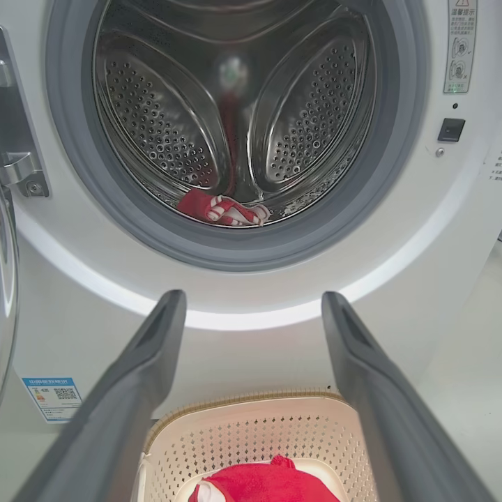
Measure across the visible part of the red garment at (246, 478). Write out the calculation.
Physical size ≈ 13.6 cm
Endpoints: (205, 478), (317, 478)
Size in the image = 317 − 205 = 112 px
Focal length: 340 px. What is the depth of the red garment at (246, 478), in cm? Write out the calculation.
Distance = focal length × physical size ÷ size in the image = 340 × 13.6 ÷ 112 = 41.3 cm
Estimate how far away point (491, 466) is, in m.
0.493
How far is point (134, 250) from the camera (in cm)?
35.6
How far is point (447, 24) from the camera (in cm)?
26.1
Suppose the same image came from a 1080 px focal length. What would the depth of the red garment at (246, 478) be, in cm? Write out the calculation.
Distance = focal length × physical size ÷ size in the image = 1080 × 13.6 ÷ 112 = 131.1 cm
